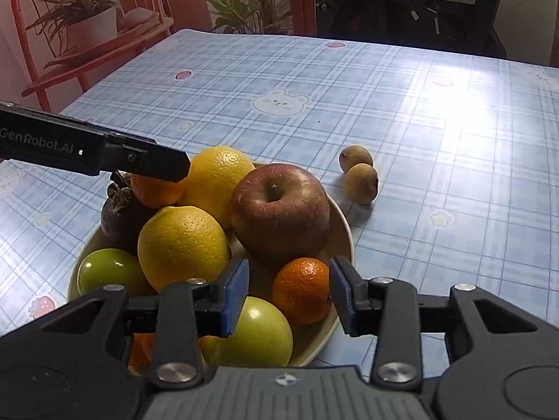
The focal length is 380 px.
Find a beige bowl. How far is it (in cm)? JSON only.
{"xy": [342, 237], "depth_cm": 22.7}
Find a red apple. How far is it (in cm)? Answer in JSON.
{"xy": [280, 214], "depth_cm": 20.9}
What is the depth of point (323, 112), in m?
0.385
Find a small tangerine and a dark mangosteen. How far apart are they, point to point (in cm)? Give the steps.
Small tangerine: at (303, 290), depth ~ 18.8 cm
Dark mangosteen: at (119, 217), depth ~ 23.3 cm
Offset in the image plane ~ 12.4 cm
Depth offset = 23.3 - 18.8 = 4.5 cm
Total distance = sqrt(offset in the image plane**2 + depth offset**2) = sqrt(12.4**2 + 4.5**2) = 13.2 cm
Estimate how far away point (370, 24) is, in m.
1.173
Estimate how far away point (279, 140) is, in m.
0.360
